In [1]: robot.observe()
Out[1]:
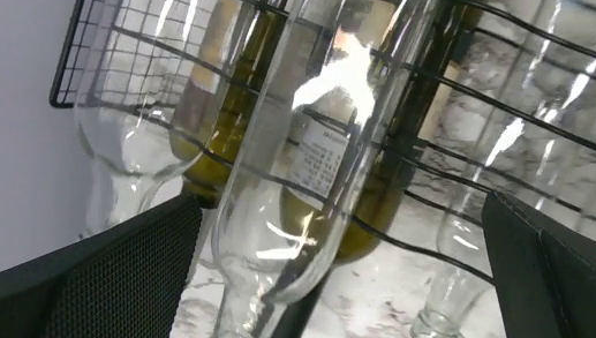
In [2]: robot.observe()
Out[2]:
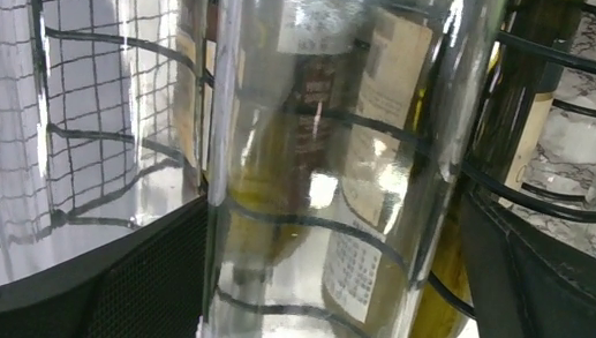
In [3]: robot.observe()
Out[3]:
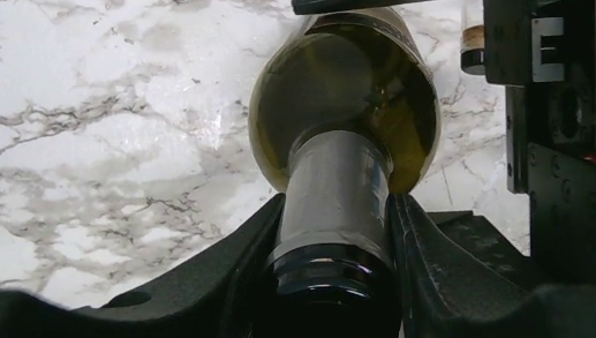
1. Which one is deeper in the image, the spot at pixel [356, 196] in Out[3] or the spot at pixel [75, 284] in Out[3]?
The spot at pixel [75, 284] in Out[3].
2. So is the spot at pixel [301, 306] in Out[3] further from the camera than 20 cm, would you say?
No.
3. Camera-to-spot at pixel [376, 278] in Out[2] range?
14.3 cm.
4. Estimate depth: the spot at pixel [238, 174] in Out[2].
13.4 cm.
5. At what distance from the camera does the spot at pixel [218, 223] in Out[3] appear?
36.5 cm.
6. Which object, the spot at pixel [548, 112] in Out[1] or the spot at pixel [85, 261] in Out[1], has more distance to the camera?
The spot at pixel [548, 112] in Out[1].
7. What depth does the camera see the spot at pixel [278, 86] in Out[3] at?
16.8 cm.
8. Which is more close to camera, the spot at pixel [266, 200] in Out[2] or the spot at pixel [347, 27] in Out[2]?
The spot at pixel [347, 27] in Out[2].
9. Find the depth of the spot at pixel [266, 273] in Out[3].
10.4 cm.
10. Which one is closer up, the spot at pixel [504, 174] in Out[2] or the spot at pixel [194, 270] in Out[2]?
The spot at pixel [194, 270] in Out[2].
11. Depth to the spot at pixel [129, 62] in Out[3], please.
36.4 cm.
